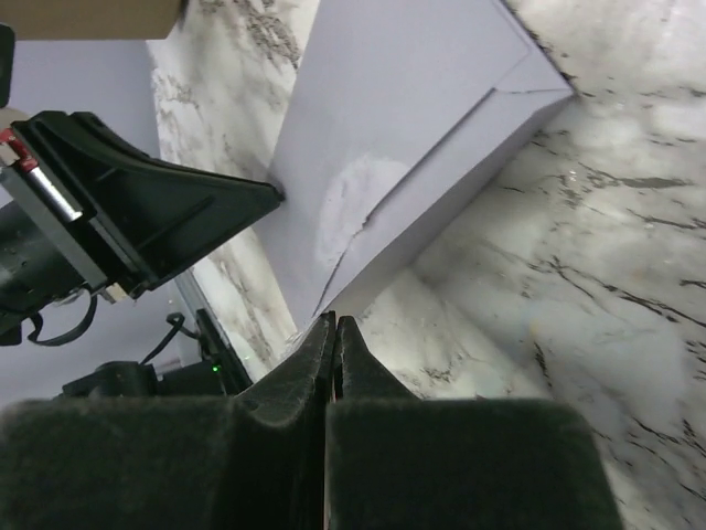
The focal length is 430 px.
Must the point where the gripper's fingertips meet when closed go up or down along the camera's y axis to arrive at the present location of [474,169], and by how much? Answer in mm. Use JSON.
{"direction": "up", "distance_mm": 50}

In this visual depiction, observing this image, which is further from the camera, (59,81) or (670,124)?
(59,81)

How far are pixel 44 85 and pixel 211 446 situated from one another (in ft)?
2.005

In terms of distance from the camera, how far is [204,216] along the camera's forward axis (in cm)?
24.4

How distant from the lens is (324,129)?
0.203m

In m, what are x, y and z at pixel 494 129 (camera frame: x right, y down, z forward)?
(0.040, -0.040, 0.125)

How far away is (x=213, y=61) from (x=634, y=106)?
294 mm

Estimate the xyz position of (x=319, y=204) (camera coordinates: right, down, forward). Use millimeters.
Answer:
(-19, -32, 222)

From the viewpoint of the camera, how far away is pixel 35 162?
0.204 meters

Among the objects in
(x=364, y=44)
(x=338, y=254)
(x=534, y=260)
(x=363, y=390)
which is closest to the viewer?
(x=363, y=390)

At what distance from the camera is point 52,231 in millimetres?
210

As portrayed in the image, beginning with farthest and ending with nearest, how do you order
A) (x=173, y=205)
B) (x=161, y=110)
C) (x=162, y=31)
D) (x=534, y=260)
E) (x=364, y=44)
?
(x=161, y=110) > (x=162, y=31) > (x=173, y=205) > (x=364, y=44) > (x=534, y=260)

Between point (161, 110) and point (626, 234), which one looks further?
point (161, 110)

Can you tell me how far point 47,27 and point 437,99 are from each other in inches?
12.13

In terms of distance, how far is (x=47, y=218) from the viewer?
0.684 feet

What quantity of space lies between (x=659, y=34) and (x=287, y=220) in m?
0.202

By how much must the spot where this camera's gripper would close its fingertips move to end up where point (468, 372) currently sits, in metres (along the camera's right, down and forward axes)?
(0.047, 0.019, 0.009)

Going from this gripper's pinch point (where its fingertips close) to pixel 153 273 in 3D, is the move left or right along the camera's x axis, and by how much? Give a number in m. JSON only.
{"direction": "left", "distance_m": 0.105}

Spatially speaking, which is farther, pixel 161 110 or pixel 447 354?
pixel 161 110

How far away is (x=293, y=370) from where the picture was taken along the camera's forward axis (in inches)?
3.73

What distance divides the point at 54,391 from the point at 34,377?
0.045 meters

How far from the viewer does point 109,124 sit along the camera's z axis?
543 millimetres

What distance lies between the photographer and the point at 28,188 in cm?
20.3

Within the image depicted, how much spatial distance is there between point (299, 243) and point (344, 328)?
5.21 inches

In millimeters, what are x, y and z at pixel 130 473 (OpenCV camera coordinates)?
(-16, 15, 31)

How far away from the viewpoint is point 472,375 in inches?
6.15

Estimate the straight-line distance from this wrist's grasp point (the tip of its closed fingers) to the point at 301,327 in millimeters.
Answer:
134
